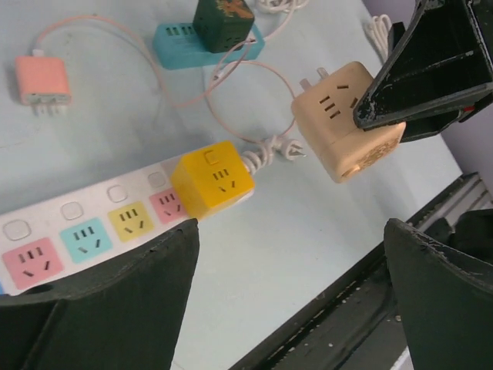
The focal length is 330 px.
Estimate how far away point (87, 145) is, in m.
0.36
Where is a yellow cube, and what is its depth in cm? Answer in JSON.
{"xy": [213, 183], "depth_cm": 32.7}
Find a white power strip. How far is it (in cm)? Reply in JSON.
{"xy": [31, 246], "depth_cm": 28.4}
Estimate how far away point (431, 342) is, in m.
0.10
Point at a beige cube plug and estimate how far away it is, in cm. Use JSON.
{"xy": [347, 146], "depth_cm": 20.3}
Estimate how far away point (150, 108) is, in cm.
41.3
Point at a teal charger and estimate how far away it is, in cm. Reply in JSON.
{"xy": [179, 49], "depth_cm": 42.8}
